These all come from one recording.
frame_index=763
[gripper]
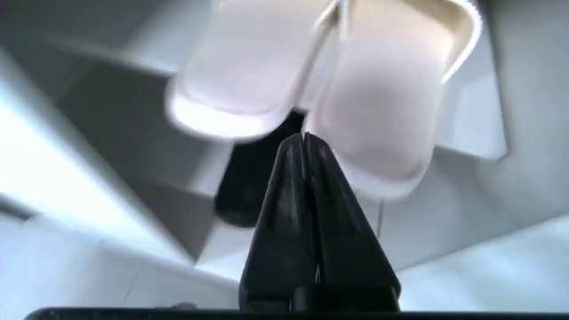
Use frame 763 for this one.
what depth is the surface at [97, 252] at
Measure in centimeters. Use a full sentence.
The distance from the camera to the surface at [97, 252] is 68.3 cm.
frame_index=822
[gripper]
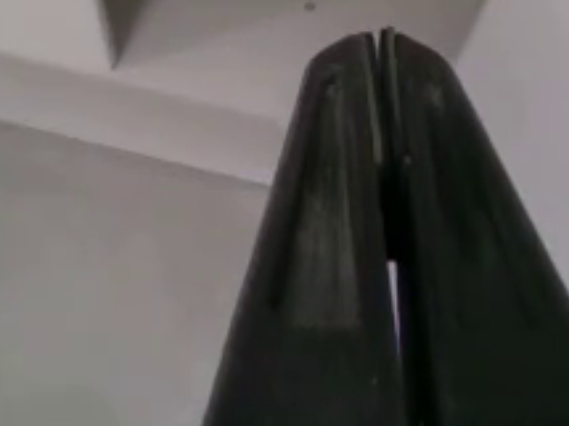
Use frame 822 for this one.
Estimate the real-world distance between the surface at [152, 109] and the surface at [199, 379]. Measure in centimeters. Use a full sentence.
The surface at [152, 109] and the surface at [199, 379] are 24.0 cm apart.
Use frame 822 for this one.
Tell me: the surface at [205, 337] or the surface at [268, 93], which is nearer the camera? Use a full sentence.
Of the surface at [205, 337] and the surface at [268, 93], the one in front from the camera's view is the surface at [268, 93].
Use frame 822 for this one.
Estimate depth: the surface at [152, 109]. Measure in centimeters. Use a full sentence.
Along the camera's viewing axis, the surface at [152, 109] is 78.4 cm out.
